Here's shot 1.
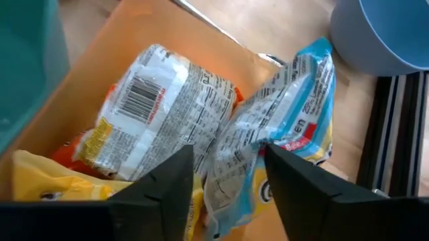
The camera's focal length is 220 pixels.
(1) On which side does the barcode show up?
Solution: left
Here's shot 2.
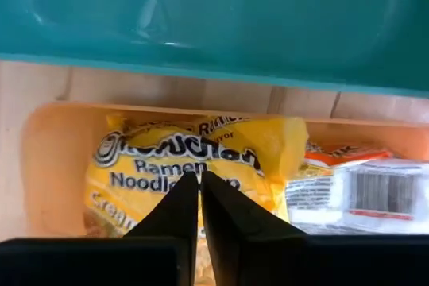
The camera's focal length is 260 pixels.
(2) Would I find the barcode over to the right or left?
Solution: right
